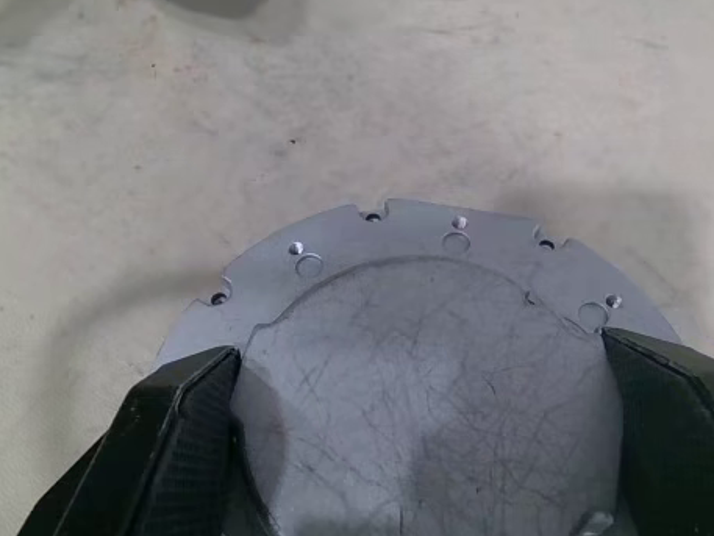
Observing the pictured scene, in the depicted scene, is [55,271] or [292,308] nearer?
[292,308]

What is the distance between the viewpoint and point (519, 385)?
96 mm

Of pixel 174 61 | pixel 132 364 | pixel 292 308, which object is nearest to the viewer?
pixel 292 308

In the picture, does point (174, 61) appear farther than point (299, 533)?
Yes

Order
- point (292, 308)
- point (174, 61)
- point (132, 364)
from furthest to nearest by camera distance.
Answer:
point (174, 61)
point (132, 364)
point (292, 308)

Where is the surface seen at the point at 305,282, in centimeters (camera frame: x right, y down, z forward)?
(-0.9, 0.3, 10.9)

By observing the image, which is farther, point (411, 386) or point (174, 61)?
point (174, 61)

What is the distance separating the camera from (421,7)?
0.185m

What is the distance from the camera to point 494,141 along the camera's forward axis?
16.5 cm

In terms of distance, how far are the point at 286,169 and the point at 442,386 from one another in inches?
3.17

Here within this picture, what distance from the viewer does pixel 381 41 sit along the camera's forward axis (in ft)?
0.589

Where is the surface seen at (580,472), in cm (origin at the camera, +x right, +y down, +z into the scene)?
(3.3, 3.0, 8.9)

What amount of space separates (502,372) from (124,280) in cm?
8.7

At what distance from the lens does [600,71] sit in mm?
176

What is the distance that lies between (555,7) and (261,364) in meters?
0.146

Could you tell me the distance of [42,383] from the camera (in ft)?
0.416

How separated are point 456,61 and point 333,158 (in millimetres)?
48

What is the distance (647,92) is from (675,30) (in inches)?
1.02

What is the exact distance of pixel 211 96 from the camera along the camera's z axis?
0.542ft

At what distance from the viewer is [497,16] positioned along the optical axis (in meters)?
0.185

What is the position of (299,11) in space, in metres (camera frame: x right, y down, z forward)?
(-0.016, -0.073, 0.181)

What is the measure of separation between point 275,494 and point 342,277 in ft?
0.126

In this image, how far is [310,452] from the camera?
0.300 ft
